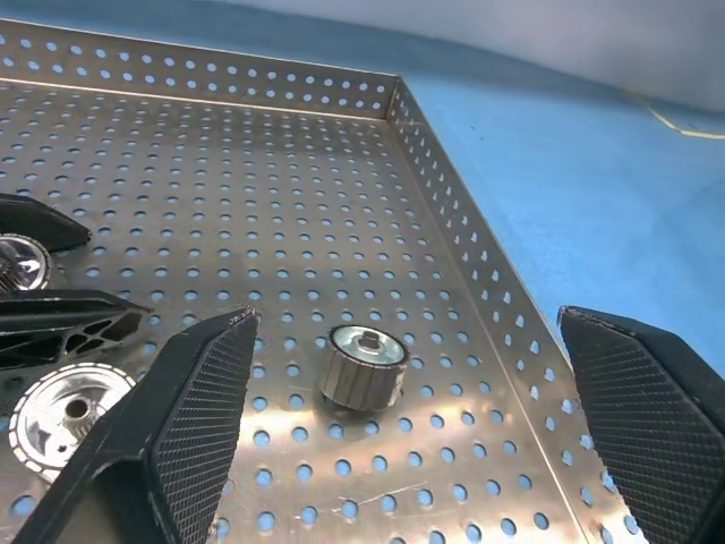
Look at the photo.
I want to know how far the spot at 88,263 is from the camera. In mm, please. Roughly 217 mm.
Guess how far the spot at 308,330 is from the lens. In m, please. Close to 0.217 m.
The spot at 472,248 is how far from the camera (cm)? Its depth is about 26.0 cm.
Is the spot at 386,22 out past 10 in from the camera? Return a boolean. true
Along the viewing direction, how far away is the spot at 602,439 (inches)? Depth: 3.4 in.
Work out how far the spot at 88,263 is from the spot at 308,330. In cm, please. ~11.1 cm
